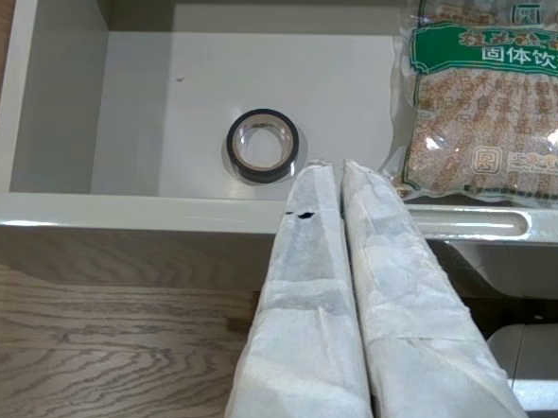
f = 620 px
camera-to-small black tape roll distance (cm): 55.0
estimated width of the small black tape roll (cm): 6.2
